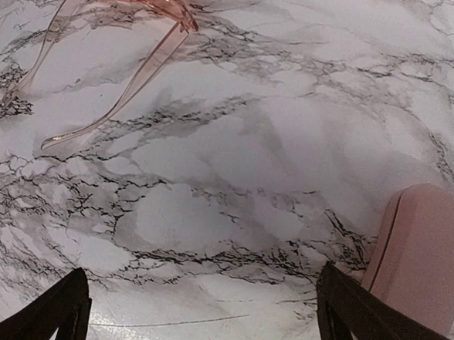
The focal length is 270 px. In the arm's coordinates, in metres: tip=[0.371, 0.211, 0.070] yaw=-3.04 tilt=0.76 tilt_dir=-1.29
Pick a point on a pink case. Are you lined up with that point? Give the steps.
Pink case: pixel (410, 270)
Spot straight below the gripper: (219, 267)
Error right in the picture ≈ 0.106 m
Error up in the picture ≈ -0.010 m
Picture right, in the arm's axes = (cos(yaw), sin(yaw)) = (cos(-3.04), sin(-3.04)) = (-0.995, -0.101)
Picture up, in the arm's axes = (-sin(yaw), cos(yaw)) = (0.101, -0.995)
Move = error right · picture right + error up · picture up = 0.106 · (-0.995, -0.101) + (-0.010) · (0.101, -0.995) = (-0.106, -0.001) m
Target = tip + move = (0.371, 0.211) + (-0.106, -0.001) = (0.265, 0.210) m
Length of the move = √((-0.106)² + (-0.001)²) = 0.106 m
Lined up (within 0.02 m)? 0.106 ≥ 0.02, so no
